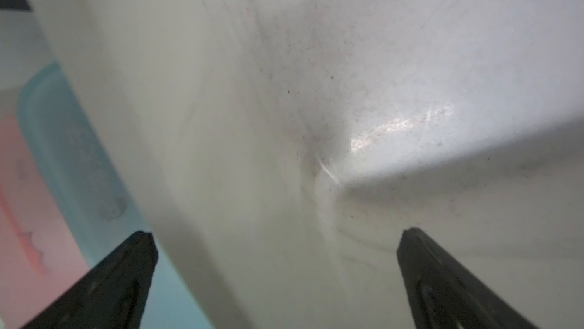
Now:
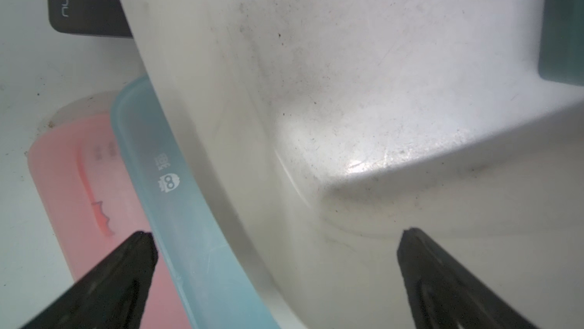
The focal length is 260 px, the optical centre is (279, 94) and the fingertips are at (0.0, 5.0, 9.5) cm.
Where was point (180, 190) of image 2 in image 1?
[127, 220]
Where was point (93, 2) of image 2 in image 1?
out of view
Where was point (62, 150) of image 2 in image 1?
out of view
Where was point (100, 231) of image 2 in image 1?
[33, 268]
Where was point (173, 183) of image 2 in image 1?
[117, 209]
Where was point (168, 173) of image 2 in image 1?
[109, 197]
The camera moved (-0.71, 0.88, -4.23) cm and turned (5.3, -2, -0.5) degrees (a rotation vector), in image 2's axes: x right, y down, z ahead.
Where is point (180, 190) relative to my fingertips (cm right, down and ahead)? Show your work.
In image 1: (127, 220)
Lens distortion: small
Without the rotation = (127, 220) rotated by (-5.3, 2, 0.5) degrees = (130, 247)
Disparity in y = 247 − 190 = 57 px
Pixels from centre = 247 − 94 = 153 px
Depth = (focal length × move down − pixels from centre × move ahead) / disparity = (260 × 0.88 − 153 × (-4.23)) / 57 = (228.8 − (-647.19)) / 57 = 875.99 / 57 = 15.4 cm
Right of the camera ≈ -5.9 cm
Down from the camera ≈ 5.3 cm
Offset = (right, down, depth) − fingertips = (-5.9, 5.3, 15.4) − (0.0, 5.0, 9.5) = (-5.9, 0.3, 5.9) cm
Between the fingers? no
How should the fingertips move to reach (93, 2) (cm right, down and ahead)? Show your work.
In image 1: out of view, so can't triangulate
Estimated depth ≈ 13.9 cm
Right of the camera ≈ -10.0 cm
Down from the camera ≈ -4.6 cm
Offset = (right, down, depth) − fingertips = (-10.0, -4.6, 13.9) − (0.0, 5.0, 9.5) = (-10.0, -9.6, 4.4) cm
Between the fingers? no
